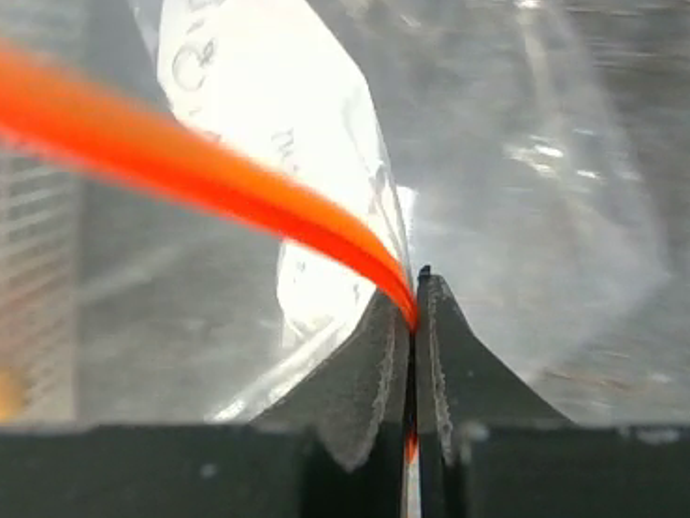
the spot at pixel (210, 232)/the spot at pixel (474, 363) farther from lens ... the spot at pixel (210, 232)
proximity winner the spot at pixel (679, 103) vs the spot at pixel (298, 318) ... the spot at pixel (679, 103)
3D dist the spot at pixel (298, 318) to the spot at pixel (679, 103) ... 0.19 metres
